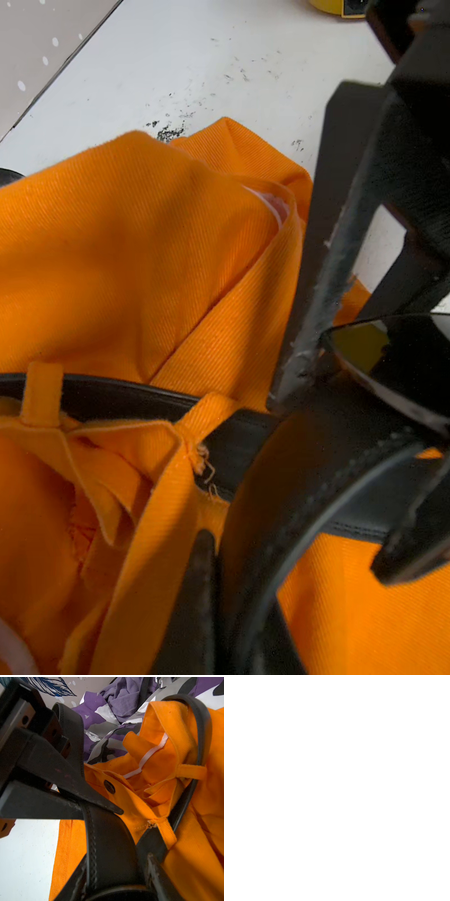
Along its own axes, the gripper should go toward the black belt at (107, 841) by 0.8 centimetres to the left and 2.5 centimetres up.
